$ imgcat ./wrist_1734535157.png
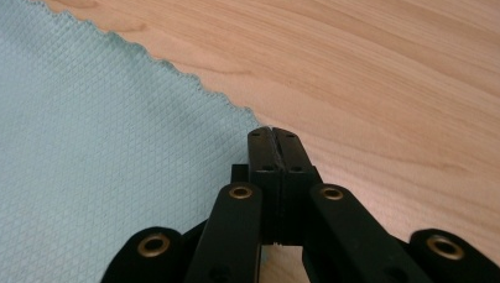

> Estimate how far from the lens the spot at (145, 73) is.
5.2in
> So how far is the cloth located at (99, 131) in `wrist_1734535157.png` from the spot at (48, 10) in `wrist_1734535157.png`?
3.2in
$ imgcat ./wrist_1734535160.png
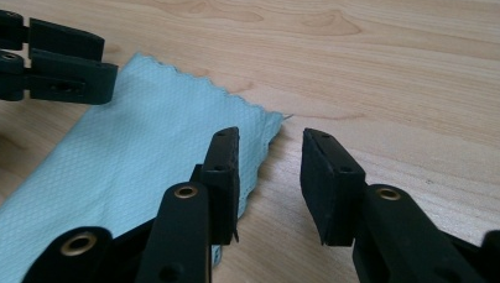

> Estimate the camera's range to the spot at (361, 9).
7.0in
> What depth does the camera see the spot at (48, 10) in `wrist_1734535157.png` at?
5.7in
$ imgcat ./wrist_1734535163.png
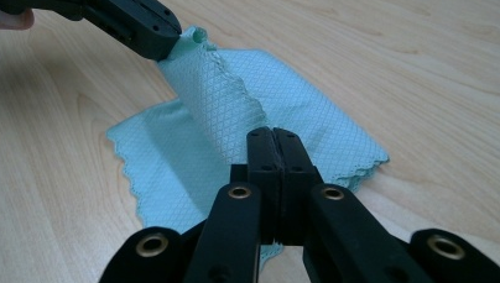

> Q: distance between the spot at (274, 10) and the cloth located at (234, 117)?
7.5in
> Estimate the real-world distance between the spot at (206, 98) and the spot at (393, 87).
5.6in
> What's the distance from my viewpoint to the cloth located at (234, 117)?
4.3in
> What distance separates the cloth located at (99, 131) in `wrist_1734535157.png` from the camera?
4.8in
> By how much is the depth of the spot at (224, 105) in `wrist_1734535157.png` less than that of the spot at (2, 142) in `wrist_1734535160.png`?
2.6in
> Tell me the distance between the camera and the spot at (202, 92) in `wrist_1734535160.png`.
6.4in
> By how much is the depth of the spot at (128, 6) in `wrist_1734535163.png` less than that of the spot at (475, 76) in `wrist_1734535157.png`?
1.0in
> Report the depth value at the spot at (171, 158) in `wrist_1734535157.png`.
4.7in
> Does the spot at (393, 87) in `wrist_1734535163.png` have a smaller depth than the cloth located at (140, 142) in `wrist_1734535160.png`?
No
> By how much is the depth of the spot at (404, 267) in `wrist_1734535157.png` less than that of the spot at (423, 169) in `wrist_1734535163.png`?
4.1in
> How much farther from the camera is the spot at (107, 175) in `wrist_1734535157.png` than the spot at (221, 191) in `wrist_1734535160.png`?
1.7in
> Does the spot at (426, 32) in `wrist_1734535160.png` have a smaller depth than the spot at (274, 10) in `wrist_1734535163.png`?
Yes
